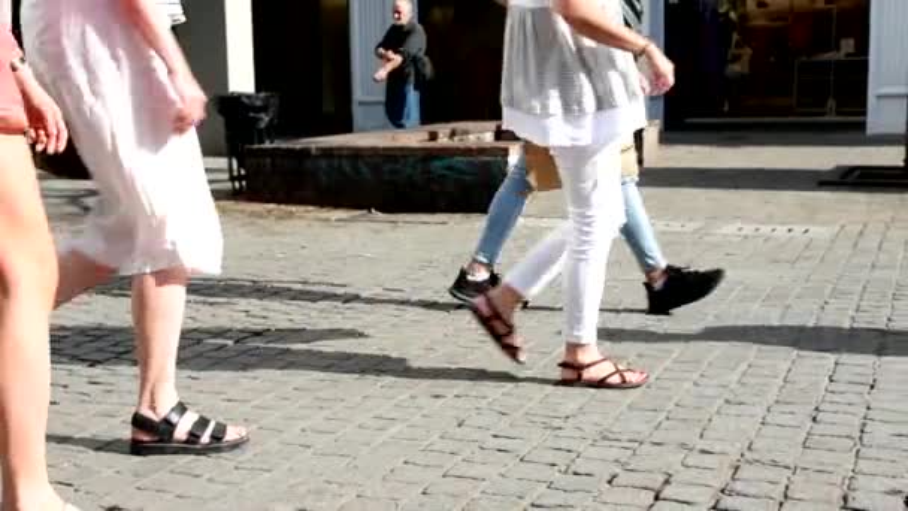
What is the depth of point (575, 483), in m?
3.69
